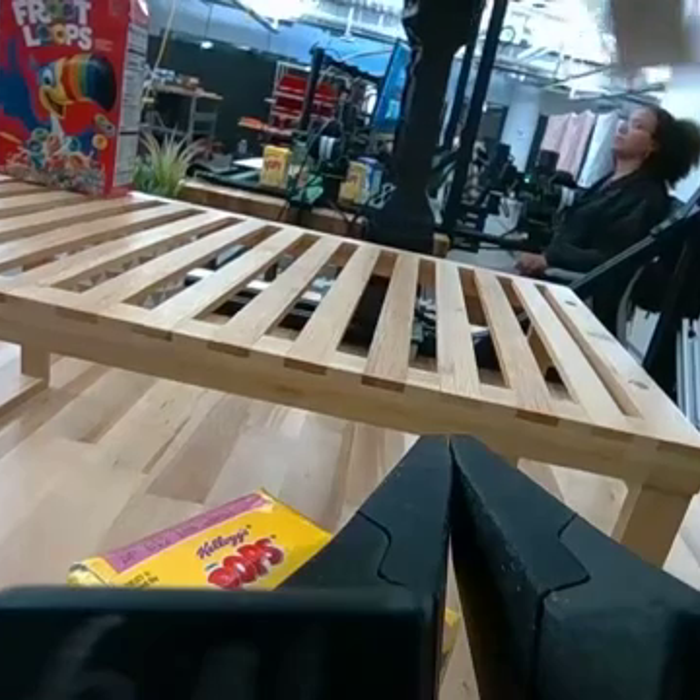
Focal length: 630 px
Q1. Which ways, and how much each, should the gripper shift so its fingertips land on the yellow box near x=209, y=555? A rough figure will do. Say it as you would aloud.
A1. Left: sixty-six millimetres, down: sixty-five millimetres, forward: fifty-nine millimetres.

